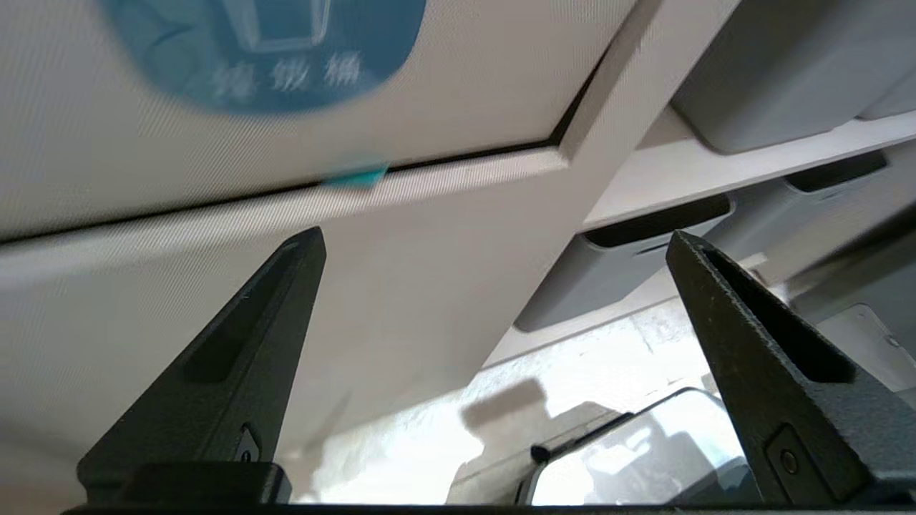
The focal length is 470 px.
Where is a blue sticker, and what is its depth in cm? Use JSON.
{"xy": [249, 56], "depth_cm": 15.3}
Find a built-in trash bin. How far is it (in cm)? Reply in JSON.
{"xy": [612, 258], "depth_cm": 56.1}
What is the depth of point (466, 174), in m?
0.26
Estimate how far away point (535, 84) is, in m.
0.23
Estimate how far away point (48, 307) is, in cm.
20.1
